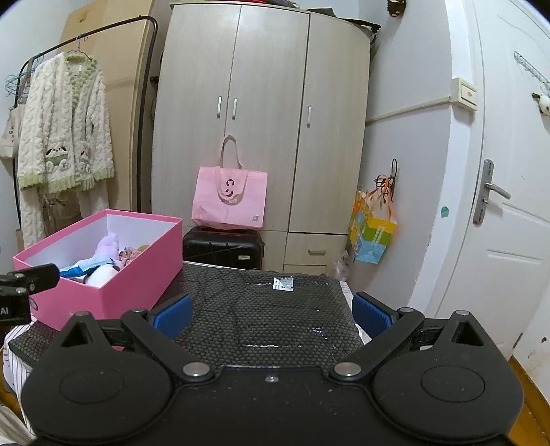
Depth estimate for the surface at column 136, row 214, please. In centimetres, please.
The depth is 49.8 centimetres.
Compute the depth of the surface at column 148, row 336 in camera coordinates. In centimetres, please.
Looks like 7.0 centimetres.
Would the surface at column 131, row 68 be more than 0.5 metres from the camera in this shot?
yes
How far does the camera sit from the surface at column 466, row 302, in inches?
29.8 inches from the camera.
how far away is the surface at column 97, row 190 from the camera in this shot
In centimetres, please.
About 112.8 centimetres from the camera.
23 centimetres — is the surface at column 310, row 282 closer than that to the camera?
no
